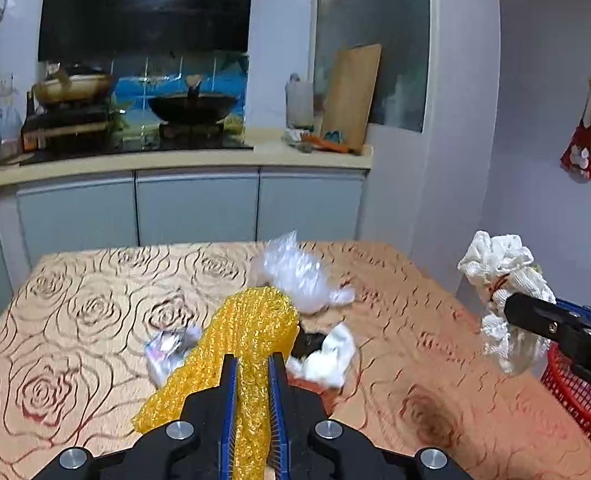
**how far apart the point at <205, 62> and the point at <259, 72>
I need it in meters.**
roughly 0.242 m

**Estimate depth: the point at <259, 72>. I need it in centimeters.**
roughly 139.7 cm

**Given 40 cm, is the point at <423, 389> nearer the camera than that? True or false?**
true

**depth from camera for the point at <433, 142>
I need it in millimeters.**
roughly 871 mm

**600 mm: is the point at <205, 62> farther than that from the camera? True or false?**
true

